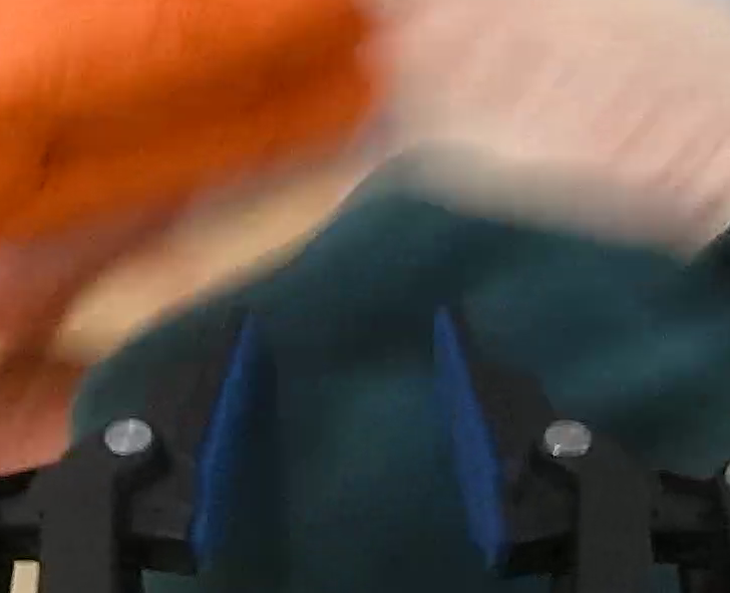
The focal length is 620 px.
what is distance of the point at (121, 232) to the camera It's about 24.1cm away.
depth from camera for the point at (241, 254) It's roughly 24.0cm from the lens.
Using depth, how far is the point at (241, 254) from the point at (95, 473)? Estimated: 17.4cm.
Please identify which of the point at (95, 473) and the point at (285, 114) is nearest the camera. I'd say the point at (95, 473).
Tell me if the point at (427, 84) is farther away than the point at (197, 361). Yes
